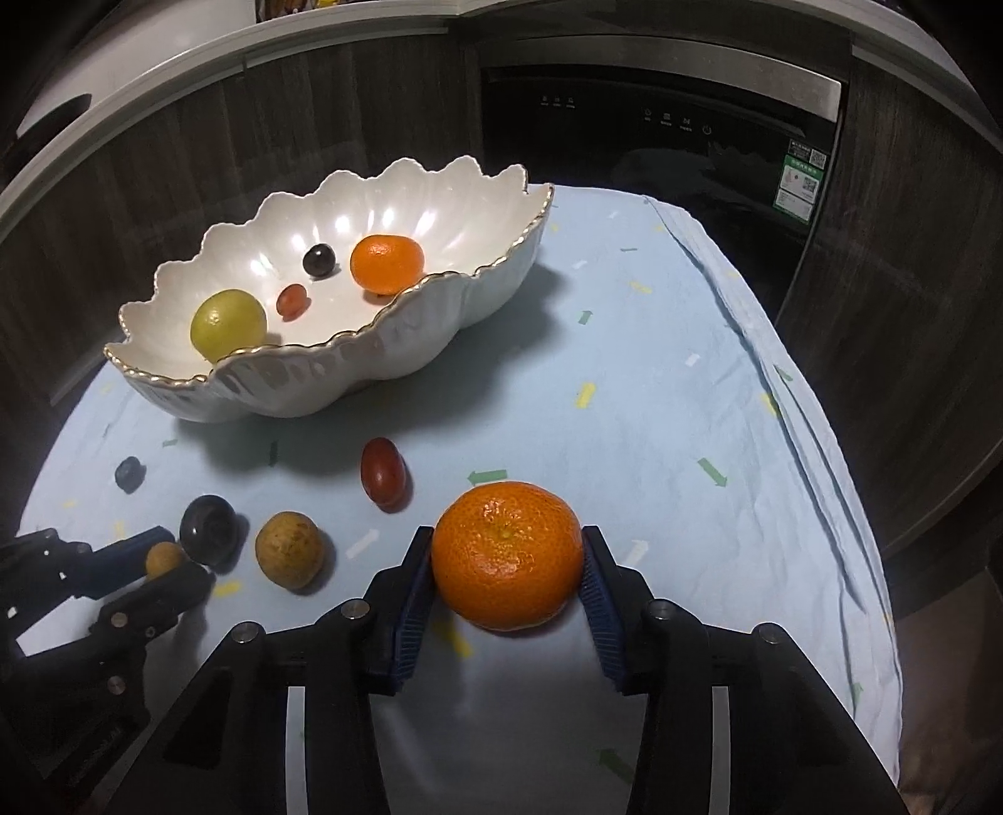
Planning a pinch grasp on the mandarin located at (506, 544): how wide is it?
A) 14 centimetres
B) 8 centimetres
C) 2 centimetres
D) 4 centimetres
-> D
How far is the scalloped white bowl from me, looking through this camera?
A) 47 centimetres
B) 186 centimetres
C) 94 centimetres
D) 24 centimetres
-> D
Between the green fruit located at (231, 321) and the scalloped white bowl located at (478, 227), what's the distance?
A) 17 centimetres
B) 57 centimetres
C) 9 centimetres
D) 31 centimetres
-> A
At what distance from the camera does the green fruit located at (231, 321) appear?
A) 16 centimetres
B) 6 centimetres
C) 10 centimetres
-> A
